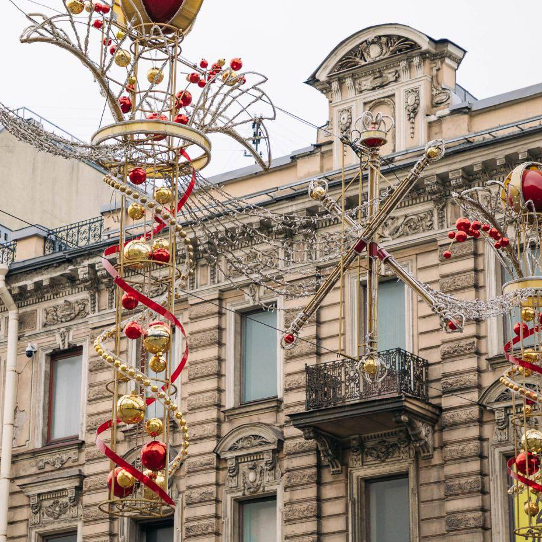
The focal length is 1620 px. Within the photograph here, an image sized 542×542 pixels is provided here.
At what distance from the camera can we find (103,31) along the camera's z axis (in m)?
14.1

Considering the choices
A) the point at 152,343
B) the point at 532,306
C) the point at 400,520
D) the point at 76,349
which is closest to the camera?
the point at 152,343

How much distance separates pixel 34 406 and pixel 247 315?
4.63 m

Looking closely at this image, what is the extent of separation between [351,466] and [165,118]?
41.9 ft

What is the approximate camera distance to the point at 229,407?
27.4 meters

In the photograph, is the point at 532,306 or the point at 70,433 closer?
the point at 532,306

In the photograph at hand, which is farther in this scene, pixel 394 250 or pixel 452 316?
pixel 394 250

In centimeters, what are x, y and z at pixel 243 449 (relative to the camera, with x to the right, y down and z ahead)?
(-45, 295, 2685)

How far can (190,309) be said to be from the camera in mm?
28376

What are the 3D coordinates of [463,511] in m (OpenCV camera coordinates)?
(2.88, 3.61, 24.21)

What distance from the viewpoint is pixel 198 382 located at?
27.8 m

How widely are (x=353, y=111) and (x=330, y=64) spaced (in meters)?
0.98

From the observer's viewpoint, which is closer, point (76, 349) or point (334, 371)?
point (334, 371)

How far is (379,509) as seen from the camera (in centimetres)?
2551

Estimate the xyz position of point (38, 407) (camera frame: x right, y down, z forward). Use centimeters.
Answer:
(-425, 250, 2971)

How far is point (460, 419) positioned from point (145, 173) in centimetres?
1183

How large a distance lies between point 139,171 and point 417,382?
1178 cm

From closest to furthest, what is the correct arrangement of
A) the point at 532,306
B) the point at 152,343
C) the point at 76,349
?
1. the point at 152,343
2. the point at 532,306
3. the point at 76,349

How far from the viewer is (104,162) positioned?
14.1 meters

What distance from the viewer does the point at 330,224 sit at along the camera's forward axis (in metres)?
27.0

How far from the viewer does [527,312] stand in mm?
18157

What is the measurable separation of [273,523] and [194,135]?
13.8 meters

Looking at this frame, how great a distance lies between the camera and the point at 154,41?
14.4 metres
